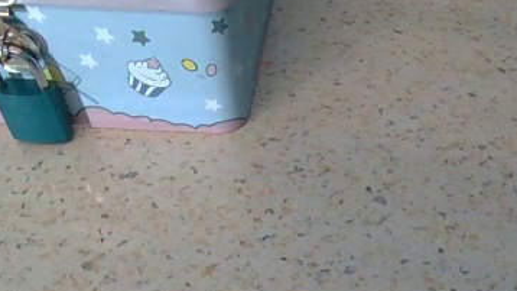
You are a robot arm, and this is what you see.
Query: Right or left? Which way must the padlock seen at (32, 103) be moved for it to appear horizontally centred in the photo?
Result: right
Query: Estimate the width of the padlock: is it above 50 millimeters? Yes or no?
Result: no
